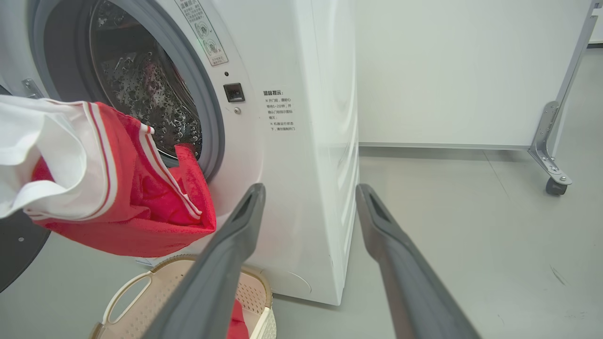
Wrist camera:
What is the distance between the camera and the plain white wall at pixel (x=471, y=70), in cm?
Its depth is about 69.9 cm.
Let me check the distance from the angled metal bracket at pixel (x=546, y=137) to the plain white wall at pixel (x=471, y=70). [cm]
It's about 35.5 cm.
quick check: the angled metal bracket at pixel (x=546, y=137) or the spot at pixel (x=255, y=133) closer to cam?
Should be the spot at pixel (x=255, y=133).
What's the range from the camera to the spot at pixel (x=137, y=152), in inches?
Its depth is about 10.1 in.
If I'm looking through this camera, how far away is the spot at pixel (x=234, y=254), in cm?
7.8 cm, roughly.
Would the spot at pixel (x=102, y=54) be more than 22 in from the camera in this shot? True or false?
False.
